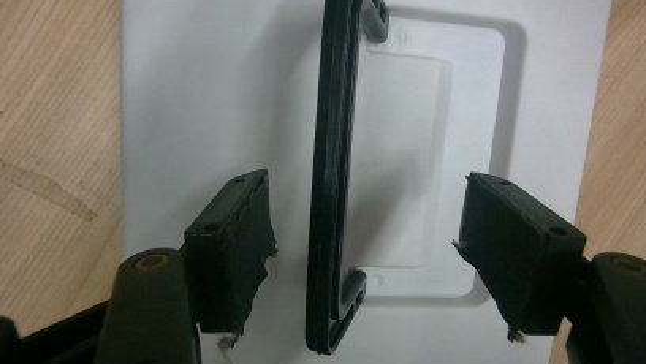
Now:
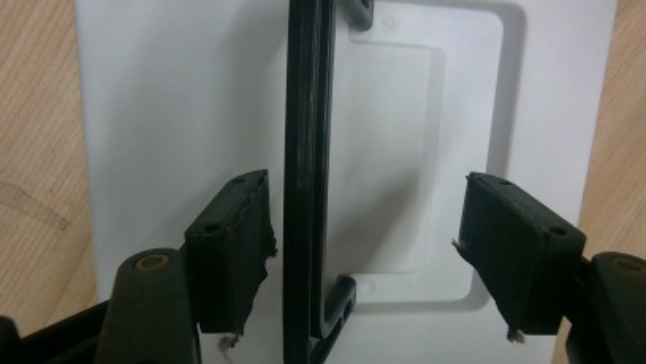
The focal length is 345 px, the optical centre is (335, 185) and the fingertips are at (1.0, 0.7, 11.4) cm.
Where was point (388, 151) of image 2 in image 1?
[398, 152]
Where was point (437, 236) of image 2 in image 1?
[441, 234]
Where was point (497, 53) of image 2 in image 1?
[500, 66]
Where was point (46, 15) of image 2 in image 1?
[89, 21]
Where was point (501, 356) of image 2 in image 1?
[501, 355]
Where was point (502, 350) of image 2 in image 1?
[503, 349]
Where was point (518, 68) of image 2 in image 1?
[519, 80]
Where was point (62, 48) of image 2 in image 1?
[101, 51]
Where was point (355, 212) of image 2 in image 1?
[366, 209]
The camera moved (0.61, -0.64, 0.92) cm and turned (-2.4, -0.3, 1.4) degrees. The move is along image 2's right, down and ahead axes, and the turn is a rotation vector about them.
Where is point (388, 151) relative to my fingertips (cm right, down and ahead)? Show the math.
In image 1: (398, 152)
Lens distortion: small
Corrected for the turn = (398, 152) rotated by (2.4, 0.3, -1.4) degrees = (399, 136)
Shift in y = 136 − 151 = -15 px
Pixels from centre = 136 − 185 = -49 px
Depth = (focal length × move down − pixels from centre × move ahead) ÷ shift = (345 × (-0.64) − (-49) × 0.92) ÷ (-15) = (-220.8 − (-45.08)) ÷ (-15) = -175.72 ÷ (-15) = 11.7 cm
Right of the camera = (x − centre x) × depth ÷ focal length = (388 − 335) × 11.7 ÷ 345 = 1.8 cm
Down from the camera = (y − centre y) × depth ÷ focal length = (151 − 185) × 11.7 ÷ 345 = -1.2 cm
From the fingertips = (right, down, depth) − fingertips = (1.8, -1.2, 11.7) − (1.0, 0.7, 11.4) = (0.8, -1.9, 0.3) cm
Would the fingertips close on that exact spot? maybe
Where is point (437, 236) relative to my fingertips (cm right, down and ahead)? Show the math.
In image 1: (441, 234)
Lens distortion: small
Corrected for the turn = (441, 234) rotated by (2.4, 0.3, -1.4) degrees = (443, 217)
Shift in y = 217 − 236 = -19 px
Pixels from centre = 217 − 185 = 32 px
Depth = (focal length × move down − pixels from centre × move ahead) ÷ shift = (345 × (-0.64) − 32 × 0.92) ÷ (-19) = (-220.8 − 29.44) ÷ (-19) = -250.24 ÷ (-19) = 13.2 cm
Right of the camera = (x − centre x) × depth ÷ focal length = (437 − 335) × 13.2 ÷ 345 = 3.9 cm
Down from the camera = (y − centre y) × depth ÷ focal length = (236 − 185) × 13.2 ÷ 345 = 2.0 cm
From the fingertips = (right, down, depth) − fingertips = (3.9, 2.0, 13.2) − (1.0, 0.7, 11.4) = (2.9, 1.3, 1.8) cm
Would the fingertips close on that exact spot? maybe
